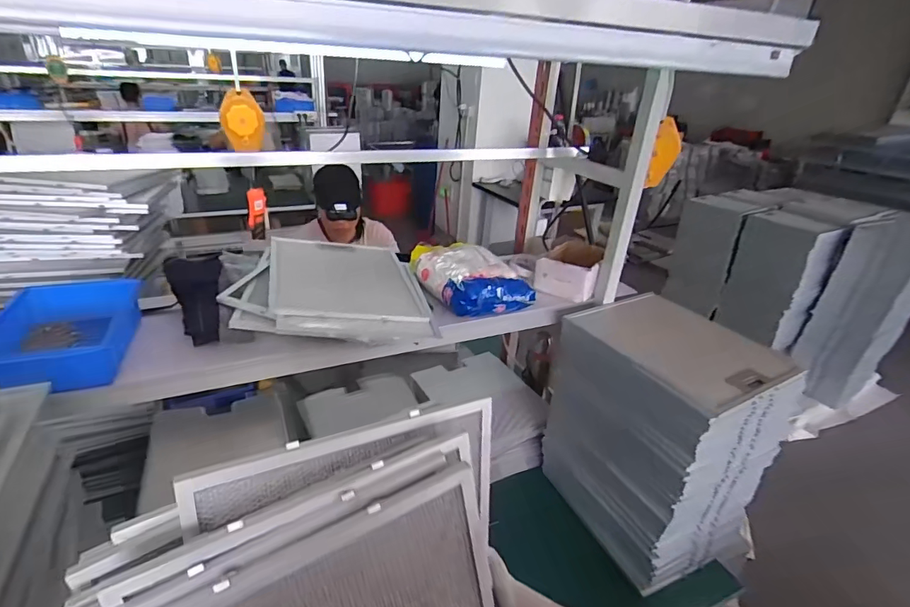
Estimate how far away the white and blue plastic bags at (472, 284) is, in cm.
99.2
